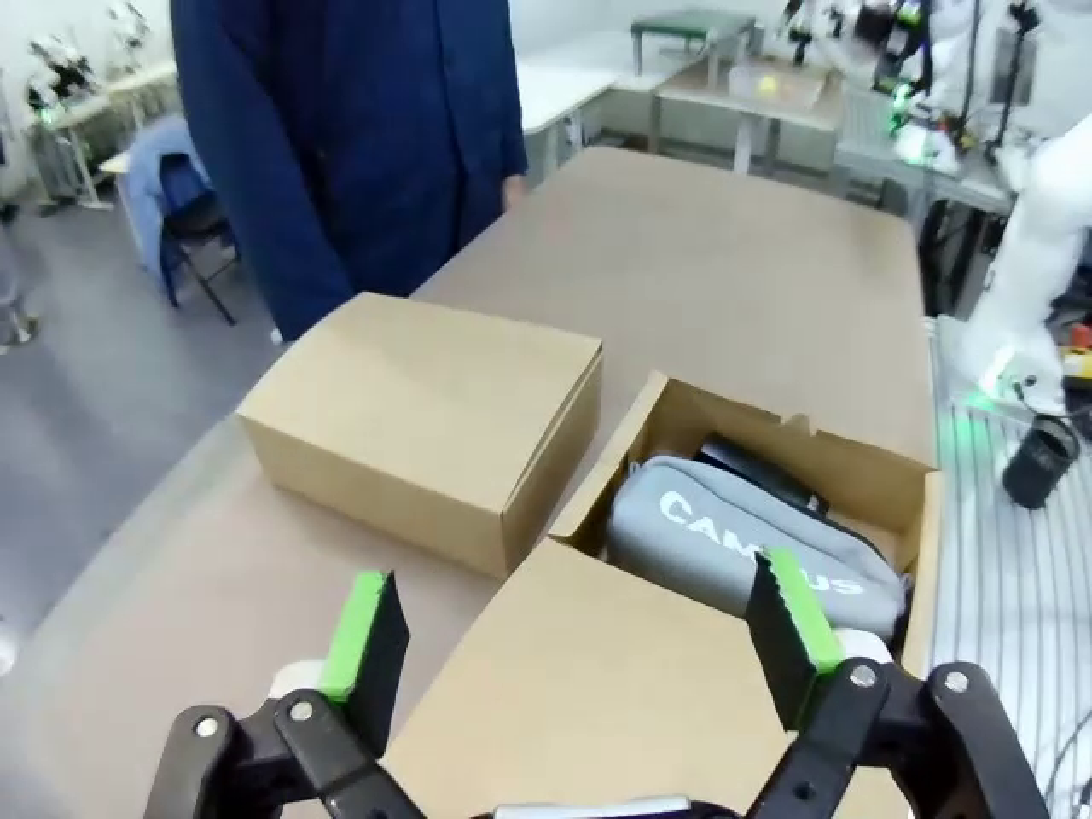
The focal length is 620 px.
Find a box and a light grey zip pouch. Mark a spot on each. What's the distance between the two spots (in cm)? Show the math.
Box: pixel (430, 422), depth ≈ 42.4 cm
Light grey zip pouch: pixel (688, 528), depth ≈ 38.8 cm
Offset in the image plane ≈ 18.4 cm
Depth offset = 42.4 - 38.8 = 3.6 cm
Distance = sqrt(offset in the image plane^2 + depth offset^2) = sqrt(18.4^2 + 3.6^2) = 18.7 cm
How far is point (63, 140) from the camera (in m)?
2.659
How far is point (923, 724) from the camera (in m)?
0.080
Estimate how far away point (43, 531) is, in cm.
129.0
